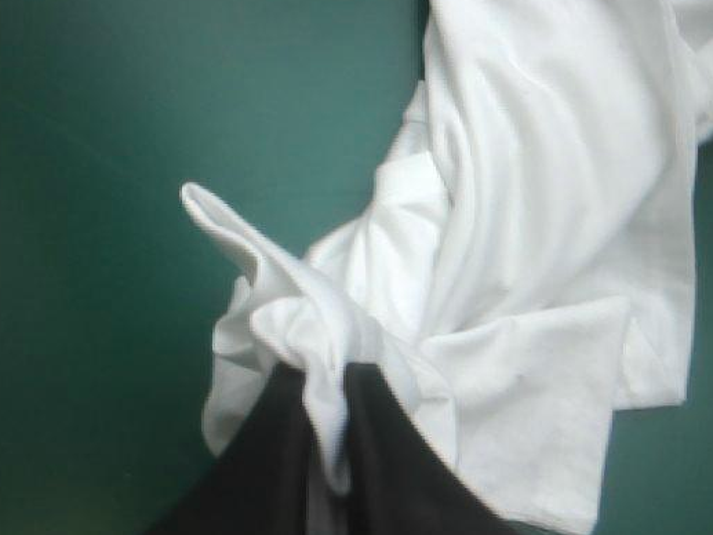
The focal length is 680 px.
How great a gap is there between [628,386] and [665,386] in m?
0.018

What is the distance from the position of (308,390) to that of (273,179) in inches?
10.17

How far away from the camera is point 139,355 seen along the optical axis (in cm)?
33.3

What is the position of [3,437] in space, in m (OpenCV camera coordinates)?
(-0.168, 0.081, 0.325)

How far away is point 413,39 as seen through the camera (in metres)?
0.372

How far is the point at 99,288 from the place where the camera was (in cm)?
33.9

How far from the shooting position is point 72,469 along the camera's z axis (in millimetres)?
323

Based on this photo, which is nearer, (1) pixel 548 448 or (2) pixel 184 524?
(2) pixel 184 524

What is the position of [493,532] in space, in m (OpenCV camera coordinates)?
(0.014, 0.027, 0.071)

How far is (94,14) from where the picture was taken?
370 millimetres

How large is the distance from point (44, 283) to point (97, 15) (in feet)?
0.498

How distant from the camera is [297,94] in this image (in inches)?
14.30

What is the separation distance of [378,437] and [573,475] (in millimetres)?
243

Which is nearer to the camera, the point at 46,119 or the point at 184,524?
the point at 184,524

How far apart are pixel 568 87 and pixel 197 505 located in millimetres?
280

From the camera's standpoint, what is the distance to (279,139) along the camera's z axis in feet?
1.172

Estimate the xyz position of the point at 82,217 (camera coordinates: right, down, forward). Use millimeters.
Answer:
(-141, -26, 346)

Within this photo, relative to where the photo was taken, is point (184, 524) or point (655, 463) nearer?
point (184, 524)

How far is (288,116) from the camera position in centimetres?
36.0

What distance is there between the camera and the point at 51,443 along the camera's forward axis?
1.067 ft

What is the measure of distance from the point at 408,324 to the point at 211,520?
0.209 metres
